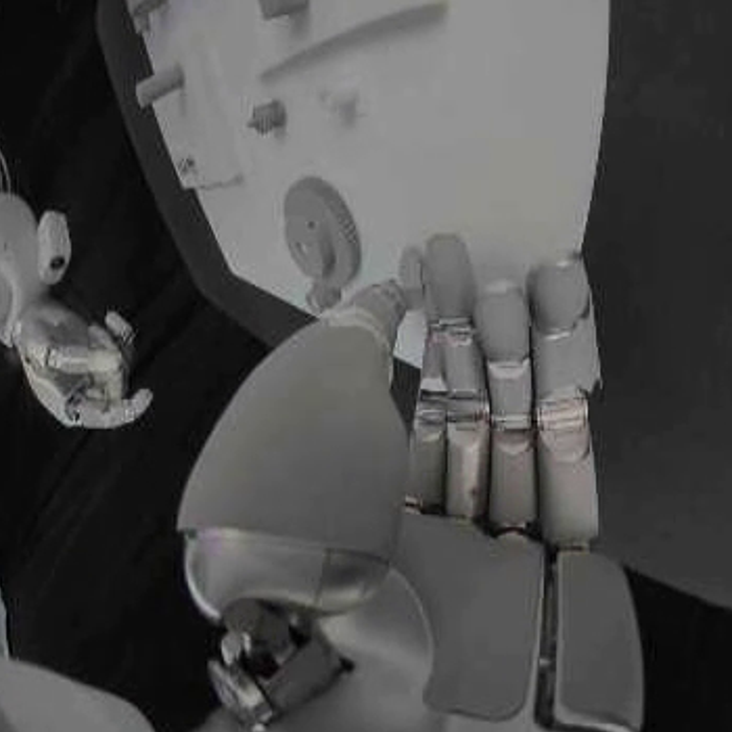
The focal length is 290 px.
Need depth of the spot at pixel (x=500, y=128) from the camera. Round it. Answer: About 8 cm from the camera.
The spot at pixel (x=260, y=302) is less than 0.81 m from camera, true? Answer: yes
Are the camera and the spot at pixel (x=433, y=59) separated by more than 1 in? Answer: yes
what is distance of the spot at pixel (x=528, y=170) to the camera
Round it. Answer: 8 cm or so.
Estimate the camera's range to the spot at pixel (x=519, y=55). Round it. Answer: That's 6 cm.
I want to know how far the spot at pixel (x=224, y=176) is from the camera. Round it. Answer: Roughly 20 cm.
